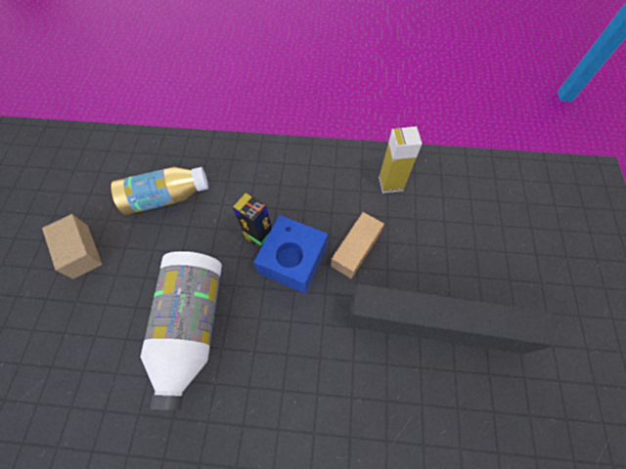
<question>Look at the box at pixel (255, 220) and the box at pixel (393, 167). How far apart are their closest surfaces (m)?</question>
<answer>0.164</answer>
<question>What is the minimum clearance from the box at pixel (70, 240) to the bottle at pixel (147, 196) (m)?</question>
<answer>0.051</answer>
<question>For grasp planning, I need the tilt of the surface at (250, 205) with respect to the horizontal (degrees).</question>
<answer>0</answer>
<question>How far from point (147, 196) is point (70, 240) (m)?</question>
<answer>0.103</answer>
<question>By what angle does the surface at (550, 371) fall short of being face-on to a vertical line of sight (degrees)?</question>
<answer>0</answer>
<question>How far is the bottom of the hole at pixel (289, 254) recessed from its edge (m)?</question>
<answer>0.018</answer>
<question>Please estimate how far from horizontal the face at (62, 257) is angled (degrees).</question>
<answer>0</answer>
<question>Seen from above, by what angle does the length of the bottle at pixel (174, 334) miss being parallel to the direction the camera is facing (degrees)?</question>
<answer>3</answer>
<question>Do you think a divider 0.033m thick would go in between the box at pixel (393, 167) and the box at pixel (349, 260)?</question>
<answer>Yes.</answer>
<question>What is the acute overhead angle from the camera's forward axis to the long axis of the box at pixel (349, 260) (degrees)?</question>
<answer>34</answer>
